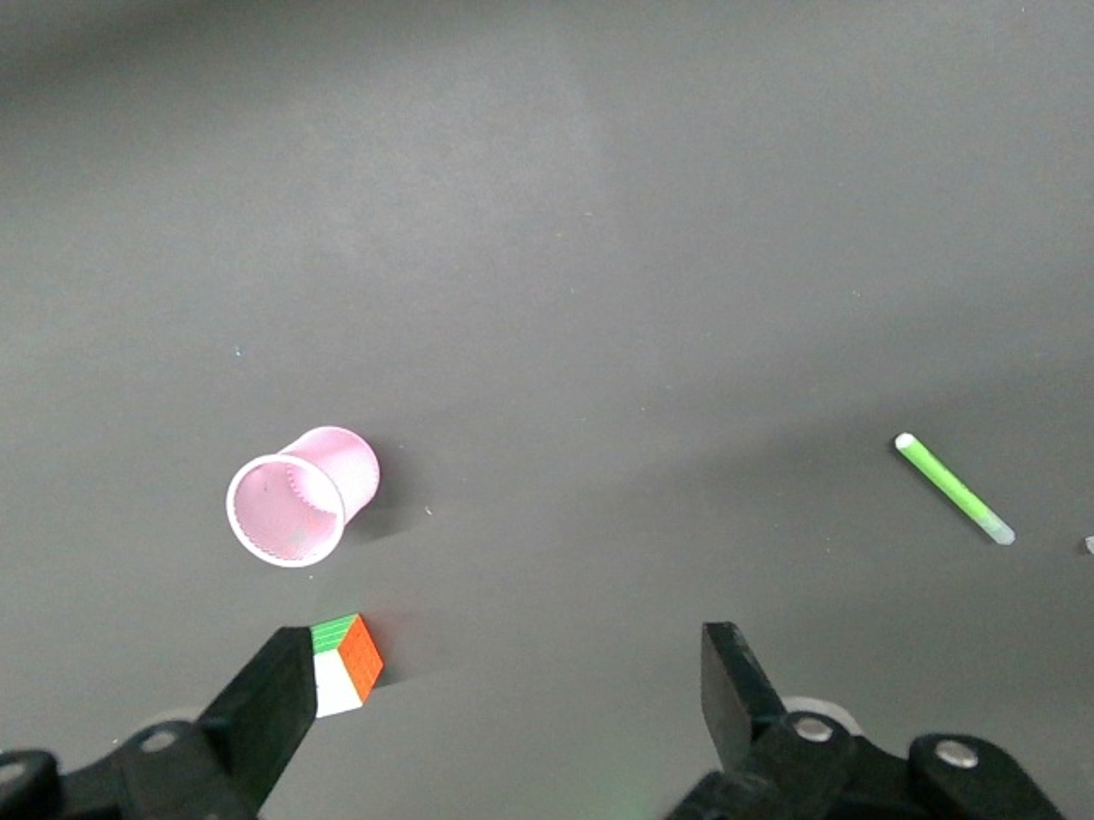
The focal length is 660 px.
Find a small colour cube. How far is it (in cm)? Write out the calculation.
Position in the image: (347, 658)
Endpoints: (345, 618), (350, 710)
Apparent span = sqrt((350 - 345)^2 + (710 - 618)^2) = 92 px
Physical span: about 7.9 cm
Distance from the camera = focal length * physical span / apparent span = 660 * 7.9 / 92 = 56.7 cm
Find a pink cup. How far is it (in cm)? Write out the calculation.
Position in the image: (294, 499)
Endpoints: (235, 535), (376, 465)
Apparent span = sqrt((376 - 235)^2 + (535 - 465)^2) = 157 px
Physical span: about 12.0 cm
Distance from the camera = focal length * physical span / apparent span = 660 * 12.0 / 157 = 50.4 cm
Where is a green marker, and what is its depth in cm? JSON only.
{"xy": [910, 445], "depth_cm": 53.0}
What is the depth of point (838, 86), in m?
0.48
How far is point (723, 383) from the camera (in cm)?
53.9
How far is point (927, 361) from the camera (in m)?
0.52
